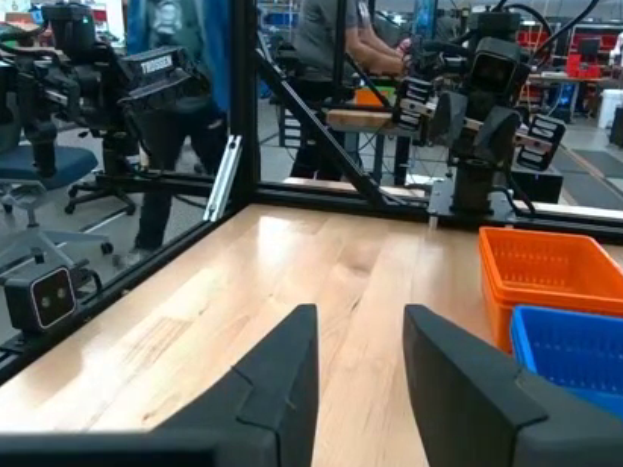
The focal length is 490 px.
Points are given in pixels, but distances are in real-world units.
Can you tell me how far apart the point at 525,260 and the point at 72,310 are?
443 millimetres

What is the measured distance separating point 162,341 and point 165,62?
730 millimetres

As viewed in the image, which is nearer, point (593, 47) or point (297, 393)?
point (297, 393)

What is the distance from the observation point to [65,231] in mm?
2692

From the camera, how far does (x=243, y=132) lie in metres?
0.791

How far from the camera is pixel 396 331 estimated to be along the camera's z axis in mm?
455

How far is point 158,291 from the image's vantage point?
51.7cm

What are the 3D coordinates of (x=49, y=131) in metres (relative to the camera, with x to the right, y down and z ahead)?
(-0.380, -0.148, 0.721)

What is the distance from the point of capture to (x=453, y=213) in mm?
714

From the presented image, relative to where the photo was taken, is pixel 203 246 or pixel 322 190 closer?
pixel 203 246

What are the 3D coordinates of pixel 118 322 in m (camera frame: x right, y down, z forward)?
(-0.179, 0.083, 0.455)

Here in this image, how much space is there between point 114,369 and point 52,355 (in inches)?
2.33

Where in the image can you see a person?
(322,31)

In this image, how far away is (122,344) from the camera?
420mm

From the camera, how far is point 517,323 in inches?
13.12

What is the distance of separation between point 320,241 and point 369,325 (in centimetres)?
21.4

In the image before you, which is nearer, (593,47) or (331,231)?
(331,231)

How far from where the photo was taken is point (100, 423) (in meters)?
0.331
